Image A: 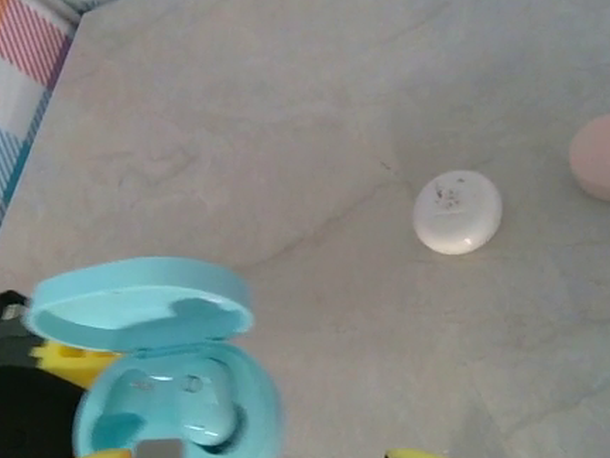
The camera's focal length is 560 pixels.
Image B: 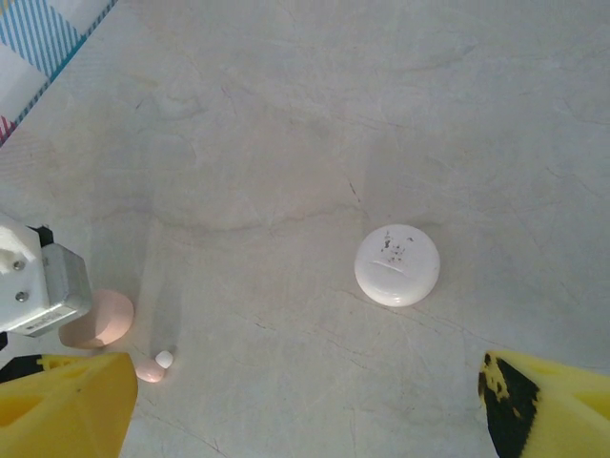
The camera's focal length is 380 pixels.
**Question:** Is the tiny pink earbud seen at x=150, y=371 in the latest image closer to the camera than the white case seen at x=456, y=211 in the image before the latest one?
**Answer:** yep

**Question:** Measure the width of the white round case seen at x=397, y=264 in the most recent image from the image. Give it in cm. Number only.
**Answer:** 4.9

